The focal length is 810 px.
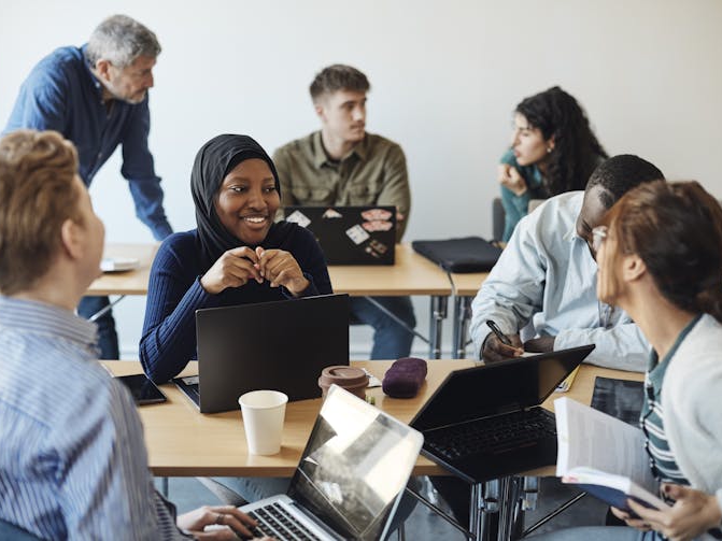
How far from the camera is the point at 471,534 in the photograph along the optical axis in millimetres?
1654

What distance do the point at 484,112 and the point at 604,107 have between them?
0.61 m

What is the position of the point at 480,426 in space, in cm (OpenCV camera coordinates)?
(24, 32, 163)

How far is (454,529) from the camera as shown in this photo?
2.54 meters

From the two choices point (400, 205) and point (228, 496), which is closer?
point (228, 496)

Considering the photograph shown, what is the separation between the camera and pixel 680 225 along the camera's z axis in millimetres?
1226

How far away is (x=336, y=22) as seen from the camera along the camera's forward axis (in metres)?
3.97

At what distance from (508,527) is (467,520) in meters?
0.48

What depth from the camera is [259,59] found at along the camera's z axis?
3.99 metres

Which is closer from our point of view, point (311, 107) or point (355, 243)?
point (355, 243)

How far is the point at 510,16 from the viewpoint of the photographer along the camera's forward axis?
157 inches

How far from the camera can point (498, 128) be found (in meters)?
4.09

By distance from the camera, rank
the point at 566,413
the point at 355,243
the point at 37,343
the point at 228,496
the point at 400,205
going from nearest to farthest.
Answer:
the point at 37,343 → the point at 566,413 → the point at 228,496 → the point at 355,243 → the point at 400,205

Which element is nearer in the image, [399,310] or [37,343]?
[37,343]

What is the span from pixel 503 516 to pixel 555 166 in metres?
2.08

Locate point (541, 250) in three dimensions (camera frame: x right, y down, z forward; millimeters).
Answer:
(492, -56, 2197)

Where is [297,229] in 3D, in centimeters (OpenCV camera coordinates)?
(-17, -11, 217)

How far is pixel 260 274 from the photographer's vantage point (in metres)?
1.88

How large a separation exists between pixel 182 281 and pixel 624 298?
3.47 feet

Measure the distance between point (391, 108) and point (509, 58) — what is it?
25.2 inches

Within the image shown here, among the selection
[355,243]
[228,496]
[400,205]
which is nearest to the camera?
[228,496]

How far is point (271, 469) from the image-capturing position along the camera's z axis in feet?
4.82

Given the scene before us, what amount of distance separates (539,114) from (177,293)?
2.04 m
